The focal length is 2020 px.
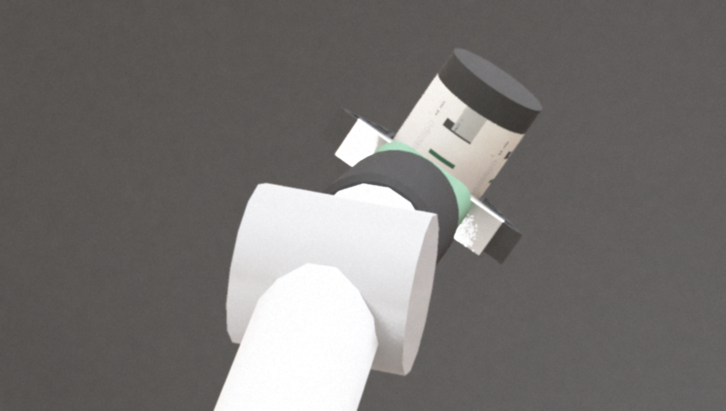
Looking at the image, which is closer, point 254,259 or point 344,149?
point 254,259

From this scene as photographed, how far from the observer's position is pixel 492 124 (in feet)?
3.33

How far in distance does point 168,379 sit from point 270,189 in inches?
49.45

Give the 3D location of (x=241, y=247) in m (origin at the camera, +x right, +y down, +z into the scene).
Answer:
(-0.048, 0.017, 0.790)

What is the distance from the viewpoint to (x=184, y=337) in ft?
6.79

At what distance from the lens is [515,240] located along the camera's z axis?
1.00 m

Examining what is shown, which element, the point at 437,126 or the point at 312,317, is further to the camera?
the point at 437,126

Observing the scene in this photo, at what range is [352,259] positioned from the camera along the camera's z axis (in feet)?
2.57

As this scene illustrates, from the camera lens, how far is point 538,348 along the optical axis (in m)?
2.05

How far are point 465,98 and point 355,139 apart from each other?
60 millimetres

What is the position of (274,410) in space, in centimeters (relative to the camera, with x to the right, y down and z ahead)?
(-3.2, 7.4, 72.6)

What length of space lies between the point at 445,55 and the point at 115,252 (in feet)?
1.45

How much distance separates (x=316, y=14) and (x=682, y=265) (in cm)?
52.6

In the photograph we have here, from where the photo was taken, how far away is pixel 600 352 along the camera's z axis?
6.716ft

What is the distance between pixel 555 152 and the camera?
2197 mm

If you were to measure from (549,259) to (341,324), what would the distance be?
1.36 metres

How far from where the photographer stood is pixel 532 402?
2.02 metres

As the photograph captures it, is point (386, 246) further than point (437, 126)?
No

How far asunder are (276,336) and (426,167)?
7.49 inches

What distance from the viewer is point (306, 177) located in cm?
218.7

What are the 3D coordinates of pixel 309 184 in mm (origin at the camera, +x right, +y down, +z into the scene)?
(-58, -23, 2181)
